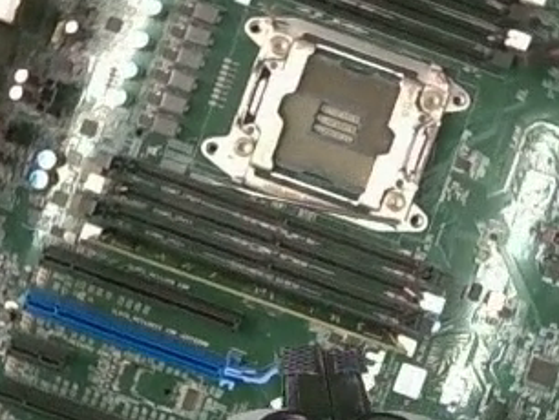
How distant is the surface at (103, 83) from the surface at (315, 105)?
Approximately 9.3 centimeters.

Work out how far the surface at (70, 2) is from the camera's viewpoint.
The camera is 30.7 centimeters from the surface at (70, 2).

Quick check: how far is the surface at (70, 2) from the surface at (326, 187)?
I'd say 13.8 centimeters.

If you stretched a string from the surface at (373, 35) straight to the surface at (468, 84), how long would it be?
Estimated: 4.7 centimeters.

